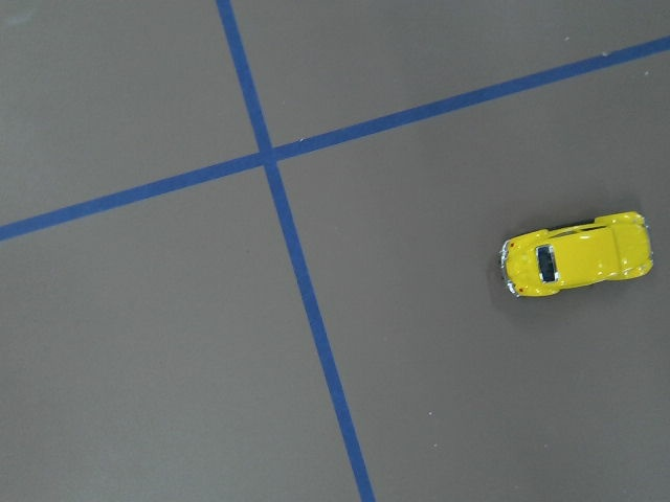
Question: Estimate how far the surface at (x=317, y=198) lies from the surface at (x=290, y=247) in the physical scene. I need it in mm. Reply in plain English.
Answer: The segment joining the surface at (x=290, y=247) and the surface at (x=317, y=198) has a length of 42 millimeters.

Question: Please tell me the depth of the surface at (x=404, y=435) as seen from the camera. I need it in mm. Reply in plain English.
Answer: The z-distance from the camera to the surface at (x=404, y=435) is 368 millimeters.

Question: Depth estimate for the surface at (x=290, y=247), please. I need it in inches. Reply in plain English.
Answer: The camera sees the surface at (x=290, y=247) at a depth of 14.2 inches.

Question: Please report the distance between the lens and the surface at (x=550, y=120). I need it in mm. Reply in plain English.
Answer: The surface at (x=550, y=120) appears at a camera distance of 368 millimeters.

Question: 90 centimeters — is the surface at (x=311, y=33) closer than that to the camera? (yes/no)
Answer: yes

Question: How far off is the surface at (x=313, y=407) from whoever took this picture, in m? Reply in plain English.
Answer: From where the picture was taken, the surface at (x=313, y=407) is about 0.364 meters away.

